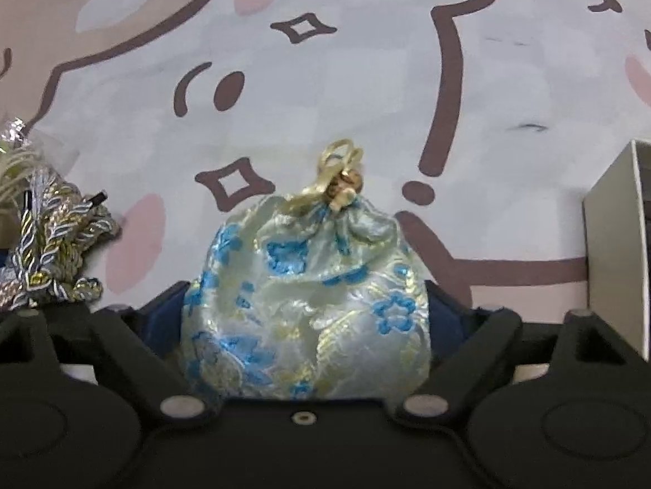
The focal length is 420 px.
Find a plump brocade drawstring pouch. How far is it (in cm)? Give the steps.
Location: (309, 299)
Opposite edges: (202, 269), (422, 269)
Size in pixels = 422 - 202 = 220 px
Actual size ≈ 6.5 cm
Depth = focal length · actual size / size in pixels = 420 · 6.5 / 220 = 12.4 cm
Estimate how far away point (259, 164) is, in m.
0.190
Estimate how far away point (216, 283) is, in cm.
11.6
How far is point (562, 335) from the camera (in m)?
0.072
